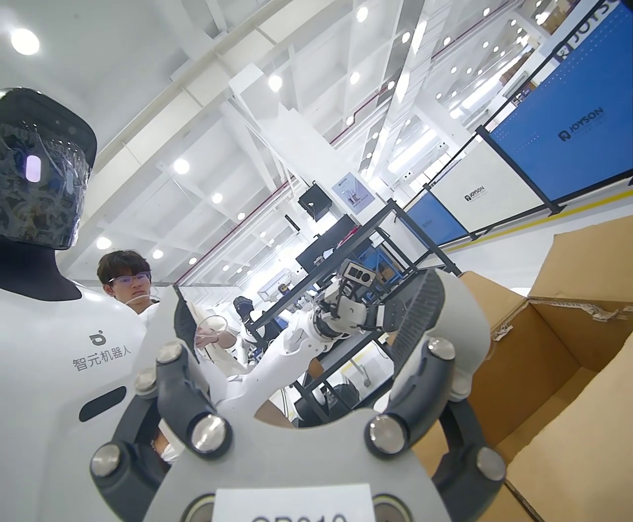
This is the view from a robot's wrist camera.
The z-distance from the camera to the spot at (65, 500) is 0.21 meters.
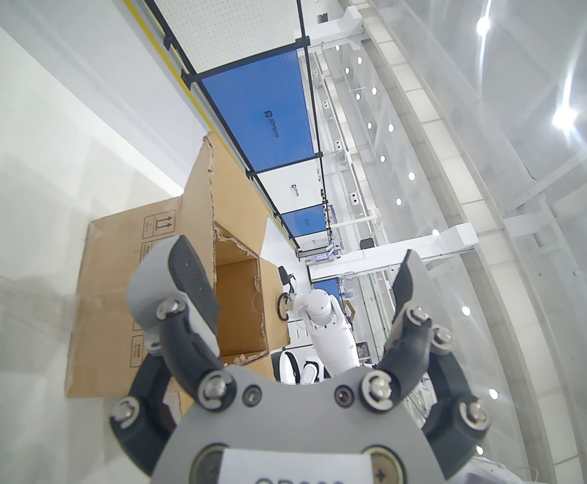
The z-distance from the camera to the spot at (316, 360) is 2.26 meters.
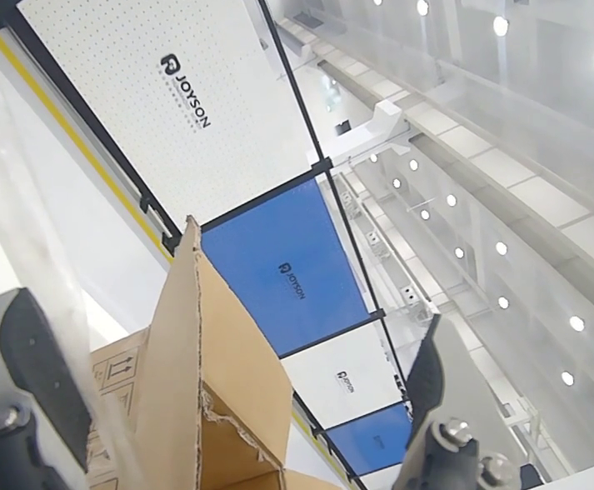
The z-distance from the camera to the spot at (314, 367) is 3.58 meters.
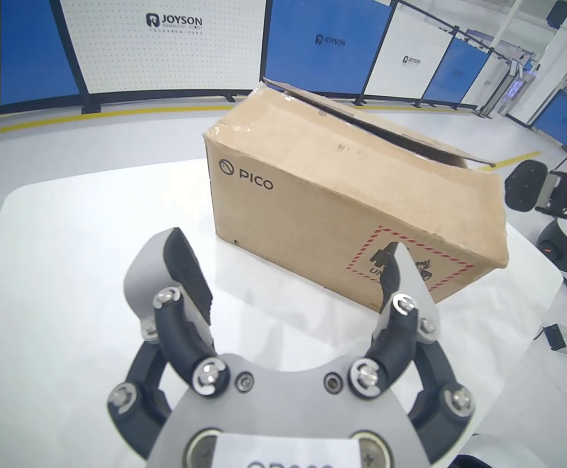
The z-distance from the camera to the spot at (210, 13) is 1.48 meters.
